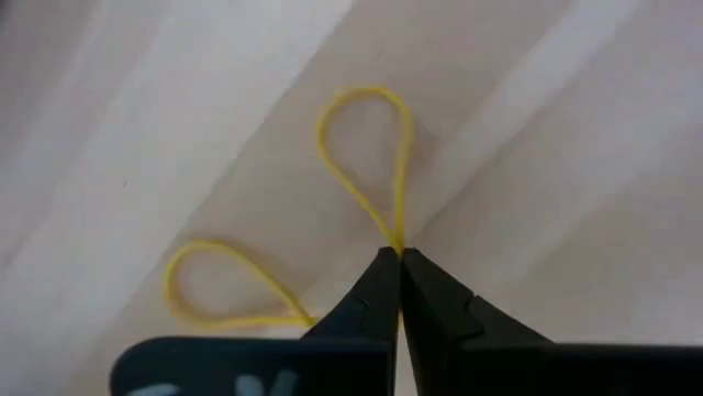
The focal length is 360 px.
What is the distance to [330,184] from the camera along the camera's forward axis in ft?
0.37

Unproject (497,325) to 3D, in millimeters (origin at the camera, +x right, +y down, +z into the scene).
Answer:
(25, 21, 61)

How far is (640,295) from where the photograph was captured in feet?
0.33

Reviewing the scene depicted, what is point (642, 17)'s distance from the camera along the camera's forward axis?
0.09 meters

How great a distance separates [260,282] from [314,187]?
0.126ft

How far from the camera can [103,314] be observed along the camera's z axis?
13.5 cm

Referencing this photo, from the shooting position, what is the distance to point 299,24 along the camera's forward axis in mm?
105

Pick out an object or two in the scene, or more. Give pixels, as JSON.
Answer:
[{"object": "thin yellow band", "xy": [368, 165]}]

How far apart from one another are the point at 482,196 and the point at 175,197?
10.1cm

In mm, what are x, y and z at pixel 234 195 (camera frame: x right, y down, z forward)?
(-40, -2, 118)

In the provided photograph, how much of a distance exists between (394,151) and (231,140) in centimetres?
5.3

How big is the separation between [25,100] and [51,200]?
1.42 inches

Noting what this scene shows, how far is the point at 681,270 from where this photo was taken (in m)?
0.10

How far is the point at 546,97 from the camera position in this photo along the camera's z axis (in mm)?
98

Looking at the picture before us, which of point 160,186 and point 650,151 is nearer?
point 650,151

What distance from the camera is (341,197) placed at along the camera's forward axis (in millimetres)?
112

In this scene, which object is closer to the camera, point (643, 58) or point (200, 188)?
point (643, 58)
